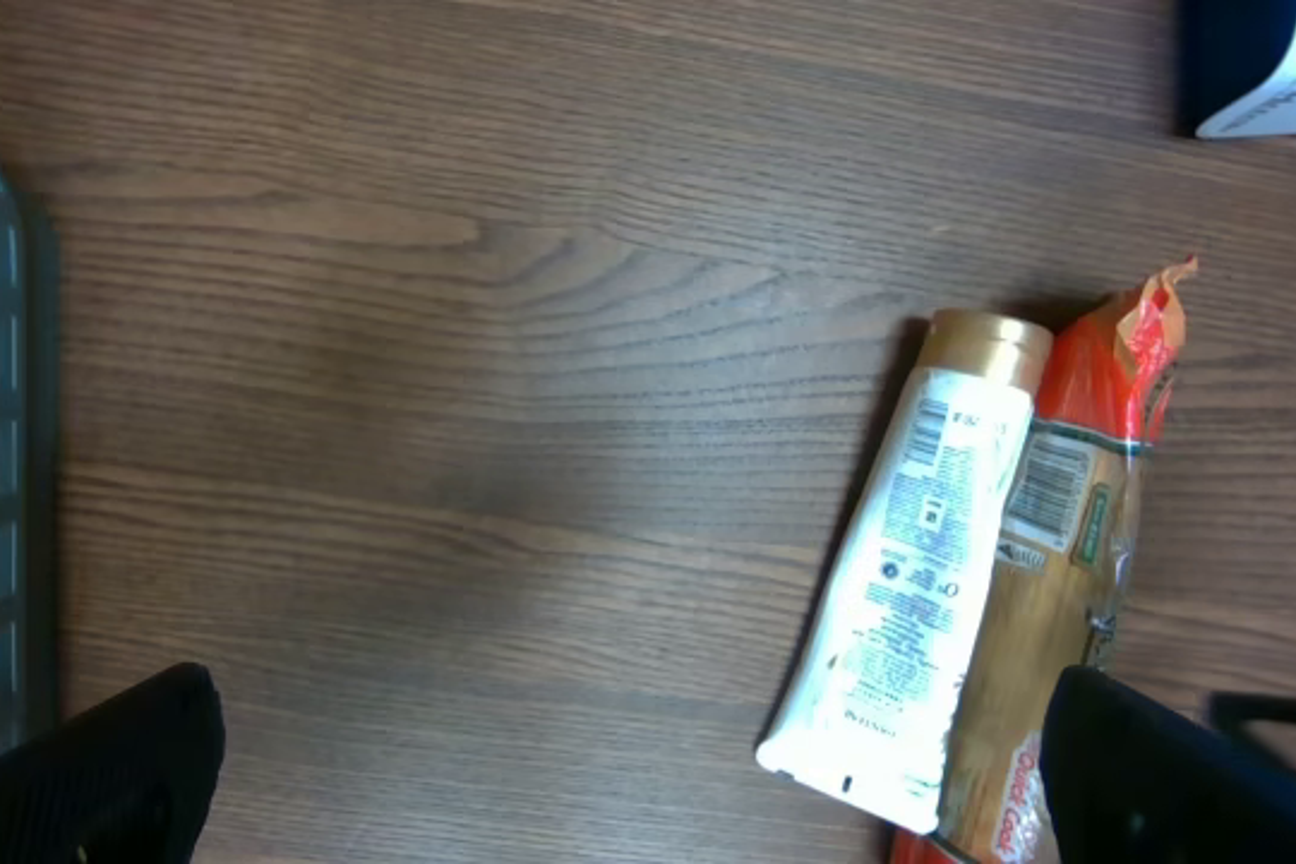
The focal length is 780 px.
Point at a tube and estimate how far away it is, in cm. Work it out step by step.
Pixel: (853, 740)
Edge pixels: (841, 801), (1033, 327)
Size in pixels = √((1033 − 841)² + (801 − 327)²) = 511 px
True size ≈ 21.2 cm
Depth = focal length × true size ÷ size in pixels = 780 × 21.2 ÷ 511 = 32.4 cm
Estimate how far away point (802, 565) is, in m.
0.347
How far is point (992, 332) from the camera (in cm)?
30.4
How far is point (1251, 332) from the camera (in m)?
0.358
